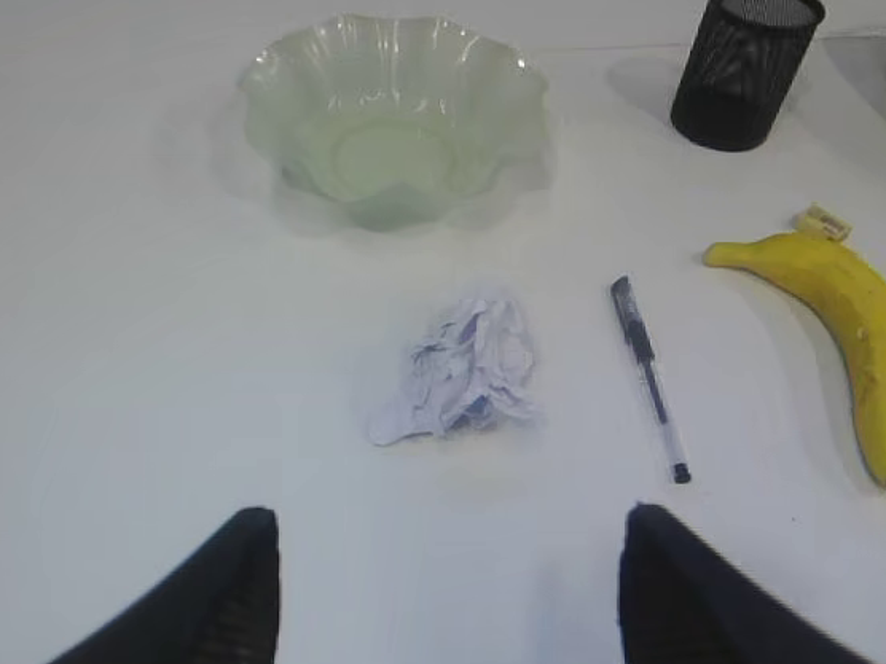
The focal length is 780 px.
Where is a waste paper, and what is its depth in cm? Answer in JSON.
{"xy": [458, 370], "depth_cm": 43.1}
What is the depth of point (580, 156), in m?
0.602
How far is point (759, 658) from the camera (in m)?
0.078
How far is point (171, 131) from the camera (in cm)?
59.4
